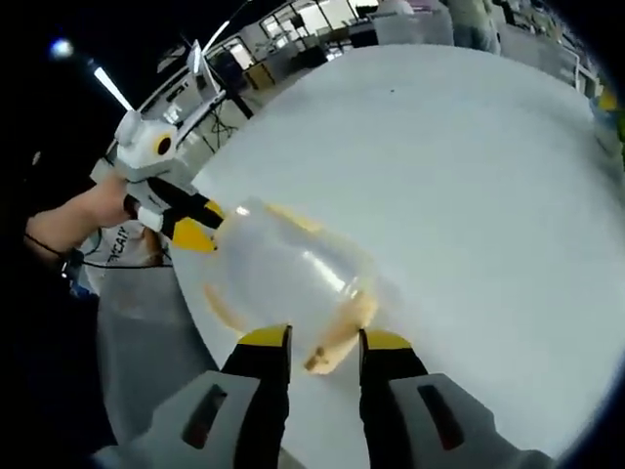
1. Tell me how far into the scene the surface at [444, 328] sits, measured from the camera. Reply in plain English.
The estimated depth of the surface at [444, 328] from the camera is 147 mm.
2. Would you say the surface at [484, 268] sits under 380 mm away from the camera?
yes
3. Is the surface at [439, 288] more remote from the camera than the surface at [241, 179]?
no
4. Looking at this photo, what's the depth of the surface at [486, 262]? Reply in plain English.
The depth at the surface at [486, 262] is 154 mm.
